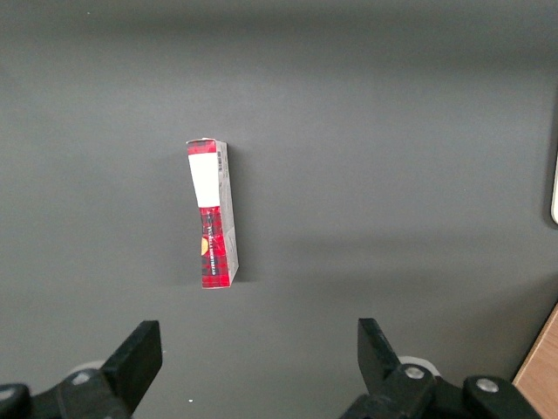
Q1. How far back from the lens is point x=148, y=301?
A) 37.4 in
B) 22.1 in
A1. B

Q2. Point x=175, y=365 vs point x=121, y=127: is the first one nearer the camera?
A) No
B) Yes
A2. A

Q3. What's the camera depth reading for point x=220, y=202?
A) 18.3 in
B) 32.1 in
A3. A

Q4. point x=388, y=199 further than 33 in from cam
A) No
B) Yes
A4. A

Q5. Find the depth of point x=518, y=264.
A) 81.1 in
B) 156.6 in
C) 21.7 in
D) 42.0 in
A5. C

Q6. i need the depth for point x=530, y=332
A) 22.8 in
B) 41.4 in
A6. A

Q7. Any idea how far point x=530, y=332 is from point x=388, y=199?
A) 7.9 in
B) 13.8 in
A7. B

